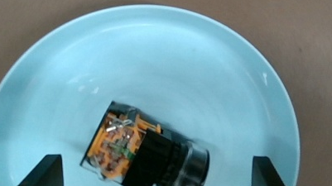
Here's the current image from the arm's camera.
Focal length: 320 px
Operator: What vertical jog, in the gripper frame, puts the fingertips in line with the switch at 145,157, in centimeters?
Robot: 0.4 cm up
Operator: How far ahead of your fingertips is the switch at 145,157, counting only the way the gripper faces, in centimeters?
Robot: 1.1 cm
Operator: The switch at 145,157, left or right of the fingertips, and how much, in centimeters?
Robot: 0.7 cm to the left
